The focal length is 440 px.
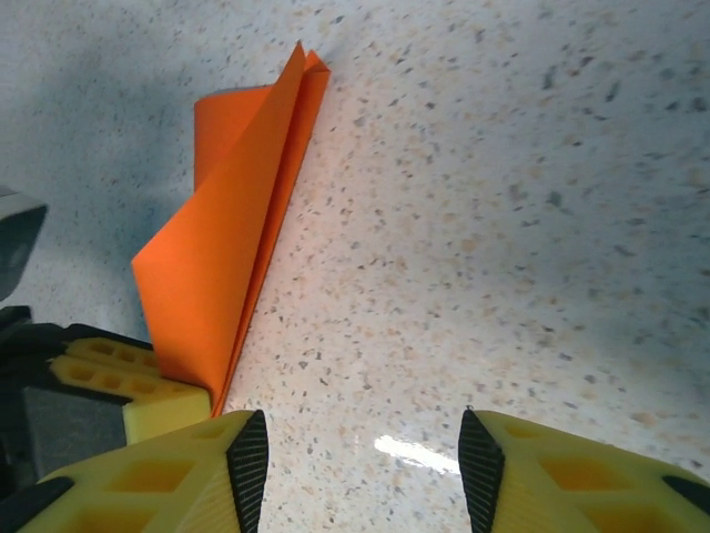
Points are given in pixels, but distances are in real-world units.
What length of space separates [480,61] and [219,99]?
0.121 m

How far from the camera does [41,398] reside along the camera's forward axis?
152 millimetres

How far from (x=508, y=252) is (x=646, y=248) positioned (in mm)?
33

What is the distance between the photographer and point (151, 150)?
239 mm

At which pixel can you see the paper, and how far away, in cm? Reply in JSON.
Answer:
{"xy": [239, 233], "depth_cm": 16.1}

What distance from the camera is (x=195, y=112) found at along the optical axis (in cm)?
20.8

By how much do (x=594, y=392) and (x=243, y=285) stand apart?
0.126m

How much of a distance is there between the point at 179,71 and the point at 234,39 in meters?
0.046

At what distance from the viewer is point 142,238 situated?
0.818ft

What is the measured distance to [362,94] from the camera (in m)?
0.151

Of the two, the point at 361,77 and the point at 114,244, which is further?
the point at 114,244

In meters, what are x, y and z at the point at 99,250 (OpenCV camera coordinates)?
(-0.170, -0.014, 0.285)

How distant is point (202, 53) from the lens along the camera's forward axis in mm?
206

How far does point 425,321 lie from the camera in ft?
0.459

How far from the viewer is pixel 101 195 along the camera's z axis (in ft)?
0.920

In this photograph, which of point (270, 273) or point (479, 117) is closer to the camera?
point (479, 117)

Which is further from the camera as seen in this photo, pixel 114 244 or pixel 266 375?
pixel 114 244

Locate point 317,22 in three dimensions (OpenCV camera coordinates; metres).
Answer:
(-0.015, -0.093, 0.161)
